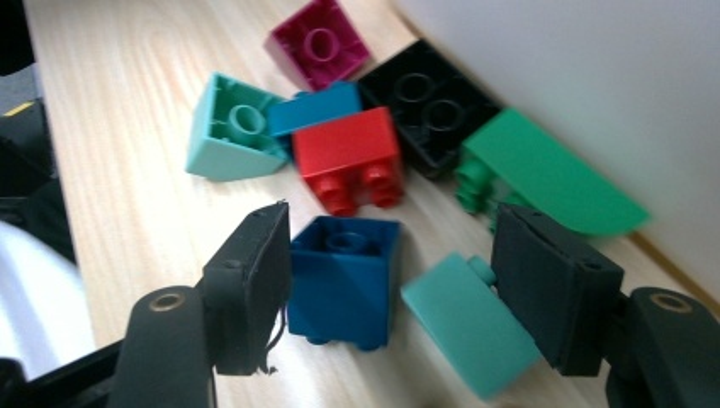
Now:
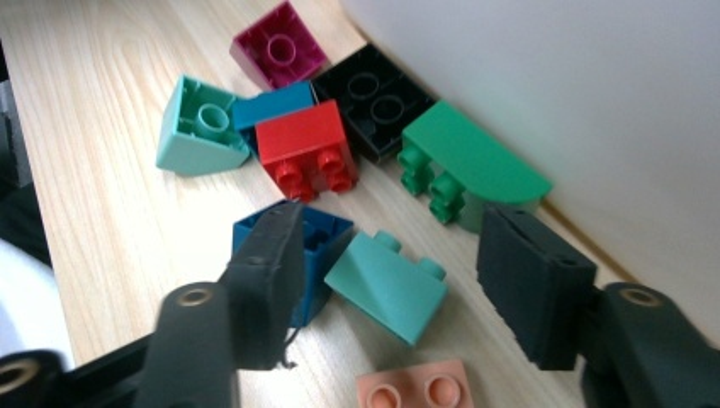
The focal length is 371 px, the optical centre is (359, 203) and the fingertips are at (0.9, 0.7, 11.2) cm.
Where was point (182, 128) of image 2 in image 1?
[214, 132]
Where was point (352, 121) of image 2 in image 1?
[402, 128]
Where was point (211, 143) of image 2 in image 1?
[244, 148]
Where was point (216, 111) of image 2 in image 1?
[250, 112]
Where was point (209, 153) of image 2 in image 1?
[242, 158]
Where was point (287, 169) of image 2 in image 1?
[331, 184]
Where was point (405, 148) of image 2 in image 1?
[465, 162]
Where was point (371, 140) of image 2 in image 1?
[424, 151]
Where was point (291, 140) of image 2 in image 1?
[334, 151]
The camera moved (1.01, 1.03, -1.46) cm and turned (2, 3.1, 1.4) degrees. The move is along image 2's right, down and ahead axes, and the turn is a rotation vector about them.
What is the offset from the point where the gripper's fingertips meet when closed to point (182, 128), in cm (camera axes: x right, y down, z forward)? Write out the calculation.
Match in image 1: (214, 132)
Lens distortion: small
Corrected for the turn = (214, 132) rotated by (-2, -3.1, -1.4) degrees = (190, 148)
Shift in y = 148 - 128 = 20 px
Pixels from centre = 148 - 203 = -55 px
Depth = (focal length * move down - pixels from centre * move ahead) / shift = (371 * 1.03 - (-55) * (-1.46)) / 20 = (382.13 - 80.3) / 20 = 301.83 / 20 = 15.1 cm
Right of the camera = (x - centre x) * depth / focal length = (182 - 359) * 15.1 / 371 = -7.2 cm
Down from the camera = (y - centre y) * depth / focal length = (128 - 203) * 15.1 / 371 = -3.1 cm
From the fingertips = (right, down, depth) - fingertips = (-7.2, -3.1, 15.1) - (0.9, 0.7, 11.2) = (-8.1, -3.8, 3.9) cm
If I closed now, would that point be between the fingertips? no
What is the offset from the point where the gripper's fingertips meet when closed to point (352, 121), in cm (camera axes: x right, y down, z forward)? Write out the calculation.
Match in image 1: (402, 128)
Lens distortion: small
Corrected for the turn = (402, 128) rotated by (-2, -3.1, -1.4) degrees = (380, 141)
Shift in x = 380 - 352 = 28 px
Pixels from centre = 380 - 359 = 21 px
Depth = (focal length * move right - pixels from centre * move ahead) / shift = (371 * 1.01 - 21 * (-1.46)) / 28 = (374.71 - (-30.66)) / 28 = 405.37 / 28 = 14.5 cm
Right of the camera = (x - centre x) * depth / focal length = (352 - 359) * 14.5 / 371 = -0.3 cm
Down from the camera = (y - centre y) * depth / focal length = (121 - 203) * 14.5 / 371 = -3.2 cm
From the fingertips = (right, down, depth) - fingertips = (-0.3, -3.2, 14.5) - (0.9, 0.7, 11.2) = (-1.2, -3.9, 3.3) cm
If I closed now, would that point be between the fingertips? no
